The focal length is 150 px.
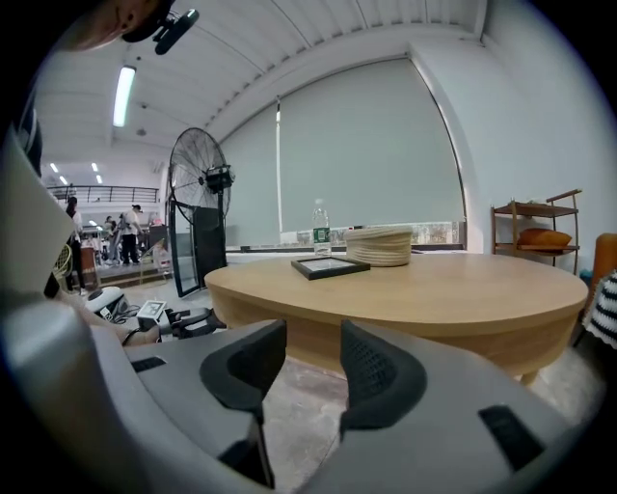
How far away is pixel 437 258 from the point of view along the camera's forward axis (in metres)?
0.414

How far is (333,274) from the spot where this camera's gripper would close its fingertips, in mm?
212

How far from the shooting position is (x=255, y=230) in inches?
75.07

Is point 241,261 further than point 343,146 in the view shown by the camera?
Yes

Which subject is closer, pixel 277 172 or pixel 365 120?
pixel 365 120

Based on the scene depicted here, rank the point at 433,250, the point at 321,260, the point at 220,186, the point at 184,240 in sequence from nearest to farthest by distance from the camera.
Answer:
the point at 321,260 → the point at 220,186 → the point at 433,250 → the point at 184,240

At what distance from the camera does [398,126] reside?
101.7 centimetres

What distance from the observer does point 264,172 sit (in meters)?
1.772

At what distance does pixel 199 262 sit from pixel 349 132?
2433 millimetres

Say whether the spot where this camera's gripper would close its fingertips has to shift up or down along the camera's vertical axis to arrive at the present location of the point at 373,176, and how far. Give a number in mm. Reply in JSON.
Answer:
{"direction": "up", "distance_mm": 677}

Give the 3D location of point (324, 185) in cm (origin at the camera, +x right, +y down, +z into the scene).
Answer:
(11.7, -60.3, 140.9)

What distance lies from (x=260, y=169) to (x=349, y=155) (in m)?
1.210

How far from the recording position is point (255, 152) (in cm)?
184.1

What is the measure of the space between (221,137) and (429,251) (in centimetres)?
381.9

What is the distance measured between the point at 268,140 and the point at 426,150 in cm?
189.0

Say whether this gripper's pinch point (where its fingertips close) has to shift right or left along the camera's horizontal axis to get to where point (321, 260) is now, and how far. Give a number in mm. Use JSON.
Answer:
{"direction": "right", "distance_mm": 35}

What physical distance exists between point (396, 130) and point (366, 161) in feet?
1.419

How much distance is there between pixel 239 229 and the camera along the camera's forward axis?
6.845 ft

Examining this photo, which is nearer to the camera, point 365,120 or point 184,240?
point 365,120

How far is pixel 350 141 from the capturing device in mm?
1241

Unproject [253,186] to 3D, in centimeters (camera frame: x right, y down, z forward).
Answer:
(-84.1, -82.9, 189.1)

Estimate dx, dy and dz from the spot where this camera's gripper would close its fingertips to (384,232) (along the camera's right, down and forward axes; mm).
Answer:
(180, -86, 226)

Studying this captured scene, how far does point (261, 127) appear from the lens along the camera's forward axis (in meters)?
1.779

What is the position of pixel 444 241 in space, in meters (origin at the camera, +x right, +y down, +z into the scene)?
(1.197, -0.034, 1.055)

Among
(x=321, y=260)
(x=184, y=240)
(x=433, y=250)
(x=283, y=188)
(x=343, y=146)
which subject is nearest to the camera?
(x=321, y=260)

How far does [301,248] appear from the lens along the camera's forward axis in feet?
5.300

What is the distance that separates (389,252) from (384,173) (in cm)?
112.6
